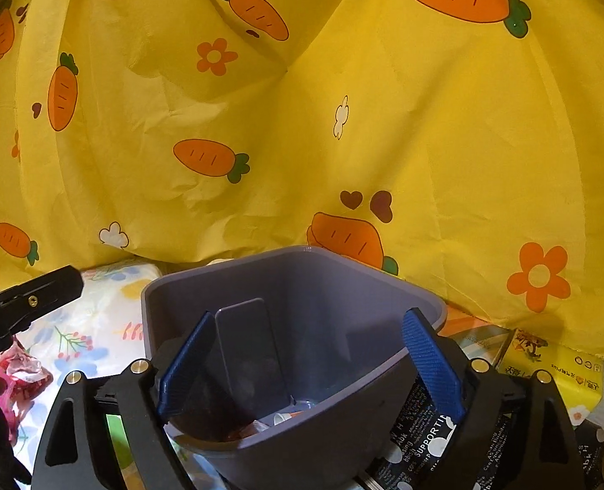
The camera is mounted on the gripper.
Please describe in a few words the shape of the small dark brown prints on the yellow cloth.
Small hearts

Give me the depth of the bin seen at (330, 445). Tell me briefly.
Measured from the camera, the bin seen at (330, 445) is 124 mm away.

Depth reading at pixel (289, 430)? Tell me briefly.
Measured from the camera, pixel (289, 430) is 97 mm away.

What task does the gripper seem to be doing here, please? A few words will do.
Dropping something into a container

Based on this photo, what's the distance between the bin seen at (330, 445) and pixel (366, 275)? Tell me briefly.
The direct distance between the bin seen at (330, 445) and pixel (366, 275) works out to 181 mm.

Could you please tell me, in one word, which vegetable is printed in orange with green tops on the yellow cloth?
Carrot

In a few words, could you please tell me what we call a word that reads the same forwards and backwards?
A palindrome

